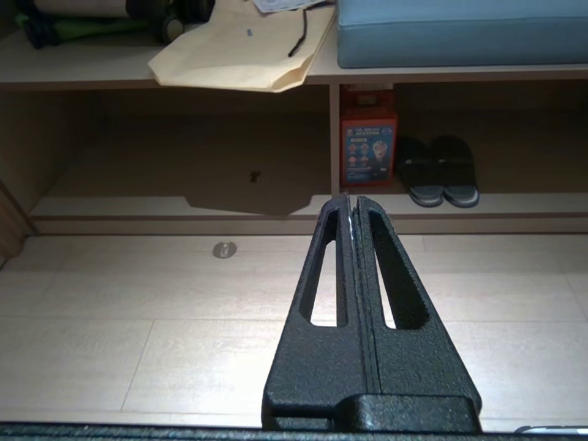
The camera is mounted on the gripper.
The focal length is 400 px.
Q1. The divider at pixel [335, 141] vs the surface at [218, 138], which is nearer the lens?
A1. the divider at pixel [335, 141]

